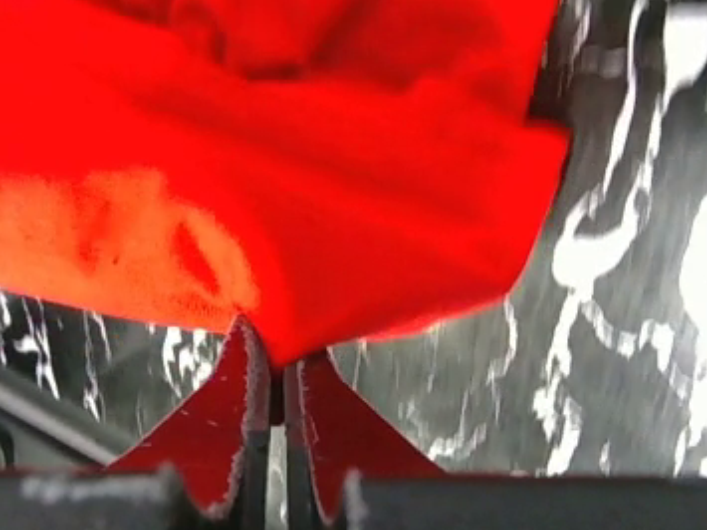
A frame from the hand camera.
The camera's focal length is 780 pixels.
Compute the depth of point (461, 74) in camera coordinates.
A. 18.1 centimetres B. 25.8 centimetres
B. 25.8 centimetres
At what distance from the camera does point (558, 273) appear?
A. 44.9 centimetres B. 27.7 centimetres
B. 27.7 centimetres
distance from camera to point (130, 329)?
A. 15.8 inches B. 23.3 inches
A. 15.8 inches
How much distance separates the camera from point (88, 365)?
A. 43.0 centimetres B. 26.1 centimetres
A. 43.0 centimetres
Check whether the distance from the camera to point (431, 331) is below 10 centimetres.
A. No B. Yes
A. No
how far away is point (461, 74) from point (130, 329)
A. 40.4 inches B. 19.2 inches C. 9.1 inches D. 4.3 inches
C. 9.1 inches
